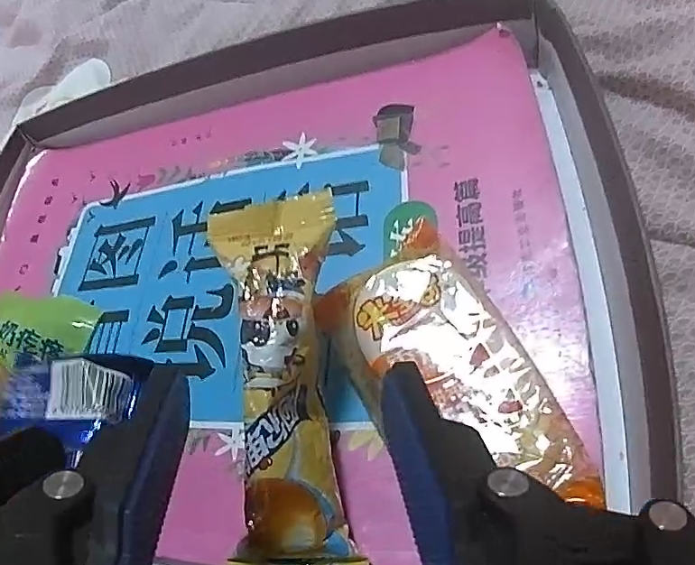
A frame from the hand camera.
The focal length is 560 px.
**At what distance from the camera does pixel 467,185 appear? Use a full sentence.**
The estimated depth of pixel 467,185 from the camera is 196 millimeters.

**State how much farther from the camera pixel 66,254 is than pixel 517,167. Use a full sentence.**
Seen from the camera, pixel 66,254 lies further off than pixel 517,167 by about 60 millimeters.

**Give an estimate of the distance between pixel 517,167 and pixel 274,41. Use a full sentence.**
The straight-line distance between pixel 517,167 and pixel 274,41 is 130 millimeters.

